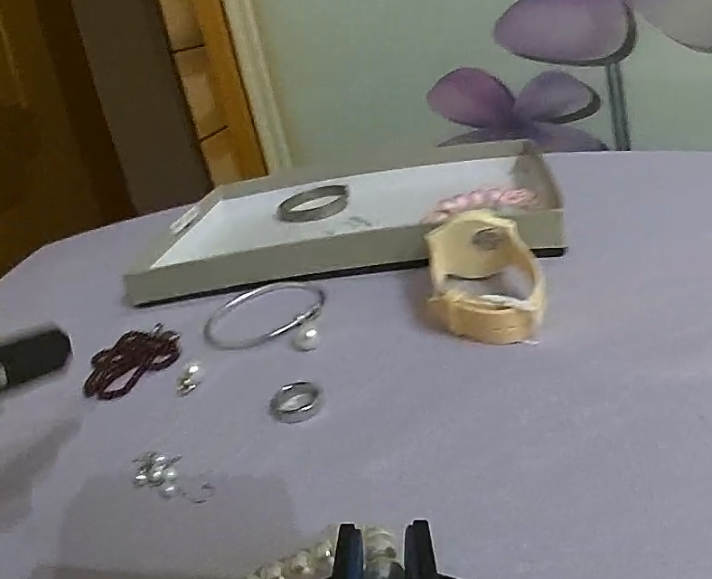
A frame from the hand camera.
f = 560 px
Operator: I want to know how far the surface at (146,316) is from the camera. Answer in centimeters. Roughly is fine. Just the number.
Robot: 37
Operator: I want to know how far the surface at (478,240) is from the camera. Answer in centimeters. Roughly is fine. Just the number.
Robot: 29
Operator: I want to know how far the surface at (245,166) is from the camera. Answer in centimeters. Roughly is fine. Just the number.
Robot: 93
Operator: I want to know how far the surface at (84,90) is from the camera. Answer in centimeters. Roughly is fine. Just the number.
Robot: 177
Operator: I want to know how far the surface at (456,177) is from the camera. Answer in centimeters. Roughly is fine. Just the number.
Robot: 48
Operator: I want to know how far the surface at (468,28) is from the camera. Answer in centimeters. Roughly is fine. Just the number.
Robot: 77
